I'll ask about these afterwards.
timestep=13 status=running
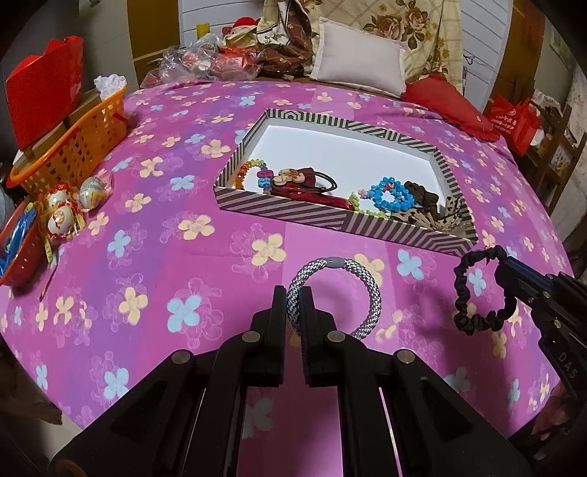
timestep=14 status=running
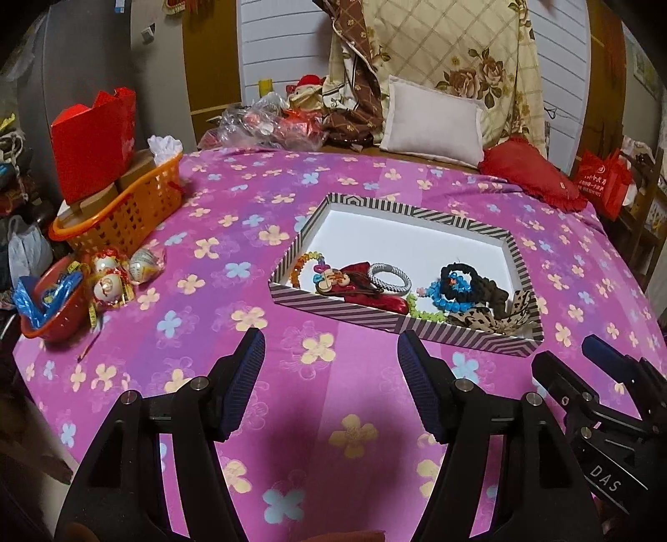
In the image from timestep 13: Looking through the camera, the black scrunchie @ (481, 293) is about 21.0 centimeters away.
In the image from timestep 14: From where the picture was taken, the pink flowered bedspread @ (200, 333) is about 27.1 centimeters away.
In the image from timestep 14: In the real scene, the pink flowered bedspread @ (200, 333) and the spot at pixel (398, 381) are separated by 22.8 centimeters, point to point.
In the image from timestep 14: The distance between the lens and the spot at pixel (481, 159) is 77.9 centimeters.
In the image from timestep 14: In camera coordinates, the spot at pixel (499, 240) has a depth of 37.7 centimeters.
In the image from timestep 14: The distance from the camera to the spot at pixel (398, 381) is 23.3 centimeters.
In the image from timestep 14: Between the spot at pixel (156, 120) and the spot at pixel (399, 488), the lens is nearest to the spot at pixel (399, 488).
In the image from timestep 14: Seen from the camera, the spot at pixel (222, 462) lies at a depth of 16.9 centimeters.
